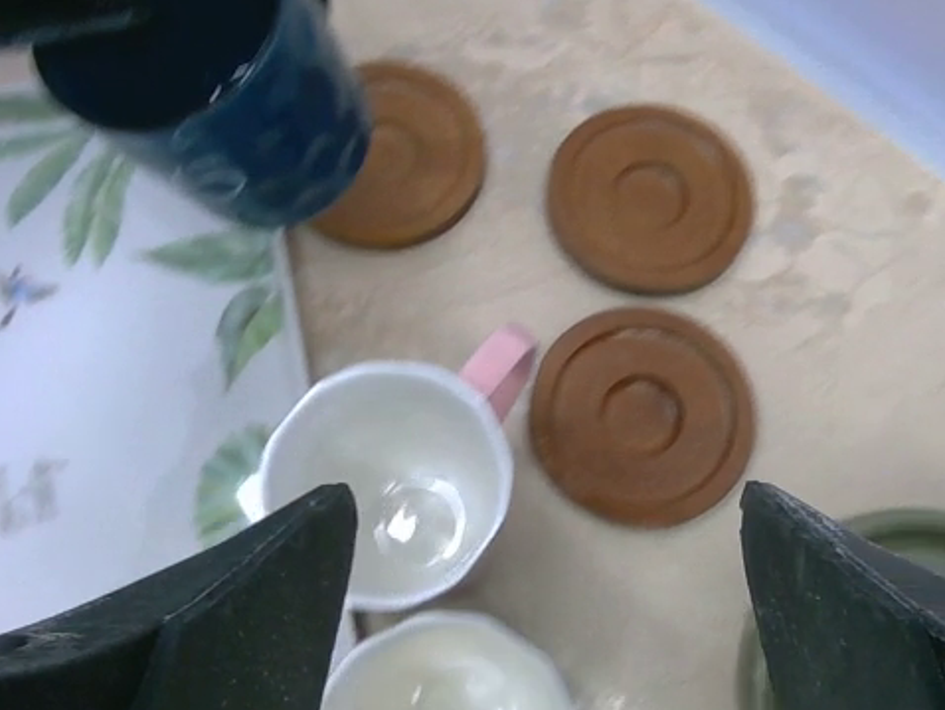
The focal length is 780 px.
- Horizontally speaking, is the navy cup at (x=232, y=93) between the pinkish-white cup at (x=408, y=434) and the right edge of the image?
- no
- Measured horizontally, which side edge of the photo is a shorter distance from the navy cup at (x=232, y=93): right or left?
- left
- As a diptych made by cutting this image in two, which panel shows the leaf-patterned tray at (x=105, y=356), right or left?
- left
